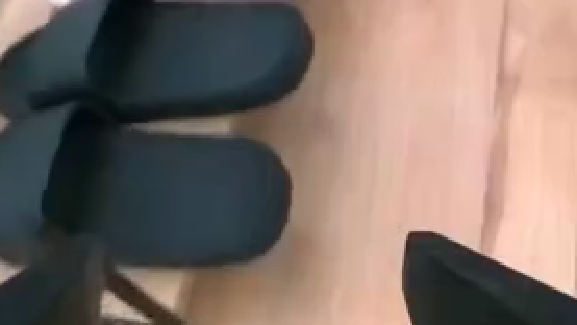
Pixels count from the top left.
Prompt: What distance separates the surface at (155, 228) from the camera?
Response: 37.4 cm.

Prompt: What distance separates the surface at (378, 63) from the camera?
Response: 48.0 cm.

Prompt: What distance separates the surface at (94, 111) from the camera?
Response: 41.3 cm.

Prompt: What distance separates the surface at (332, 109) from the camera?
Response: 47.1 cm.

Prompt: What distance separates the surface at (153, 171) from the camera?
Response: 39.5 cm.

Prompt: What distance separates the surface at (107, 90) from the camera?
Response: 41.9 cm.

